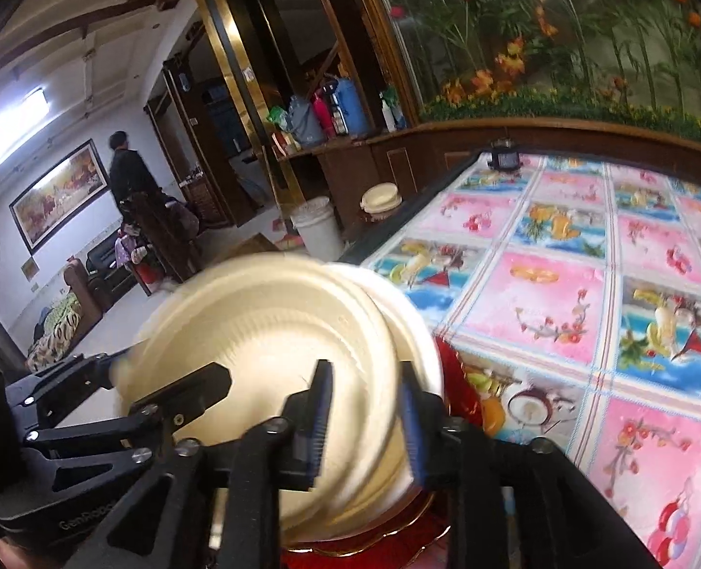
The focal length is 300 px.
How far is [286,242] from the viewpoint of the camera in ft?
8.049

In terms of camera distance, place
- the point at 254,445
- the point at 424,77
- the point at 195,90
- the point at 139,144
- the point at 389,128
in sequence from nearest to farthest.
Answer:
the point at 254,445, the point at 424,77, the point at 389,128, the point at 195,90, the point at 139,144

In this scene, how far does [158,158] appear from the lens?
3.632m

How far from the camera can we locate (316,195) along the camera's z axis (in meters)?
2.208

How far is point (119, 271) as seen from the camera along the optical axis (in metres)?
3.219

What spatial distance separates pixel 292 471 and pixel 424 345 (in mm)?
77

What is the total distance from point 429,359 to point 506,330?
0.505ft

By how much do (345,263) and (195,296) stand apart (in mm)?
265

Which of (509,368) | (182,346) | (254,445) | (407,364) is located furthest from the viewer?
(509,368)

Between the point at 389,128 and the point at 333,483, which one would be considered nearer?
the point at 333,483

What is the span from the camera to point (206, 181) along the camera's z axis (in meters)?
3.406

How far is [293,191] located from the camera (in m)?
2.176

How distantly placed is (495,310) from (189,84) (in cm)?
407.3

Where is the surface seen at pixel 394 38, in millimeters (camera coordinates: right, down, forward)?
(205, -1235, 1098)

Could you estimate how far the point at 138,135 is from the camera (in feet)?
10.893

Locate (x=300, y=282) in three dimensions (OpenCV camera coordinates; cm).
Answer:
(-2.5, -0.1, 15.0)

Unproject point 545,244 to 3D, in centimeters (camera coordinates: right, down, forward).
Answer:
(23.2, -4.9, 30.0)

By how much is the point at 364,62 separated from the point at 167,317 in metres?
1.707

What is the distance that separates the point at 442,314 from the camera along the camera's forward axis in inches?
10.80

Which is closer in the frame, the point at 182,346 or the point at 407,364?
the point at 407,364

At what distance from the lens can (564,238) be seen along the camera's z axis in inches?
11.61

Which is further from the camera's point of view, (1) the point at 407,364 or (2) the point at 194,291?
(2) the point at 194,291

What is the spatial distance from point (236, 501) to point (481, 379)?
201mm
